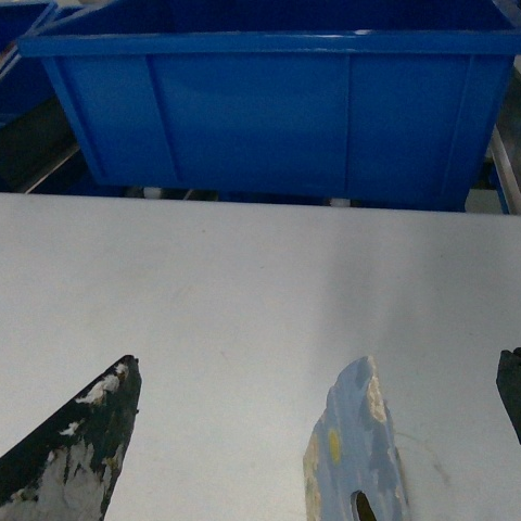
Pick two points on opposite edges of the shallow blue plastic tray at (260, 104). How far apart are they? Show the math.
Physical span: about 42.0 cm
Opposite edges: (63, 104), (499, 104)
Span in pixels = 499 - 63 = 436 px
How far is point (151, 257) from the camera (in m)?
0.38
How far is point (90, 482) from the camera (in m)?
0.08
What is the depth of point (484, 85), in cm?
34.7
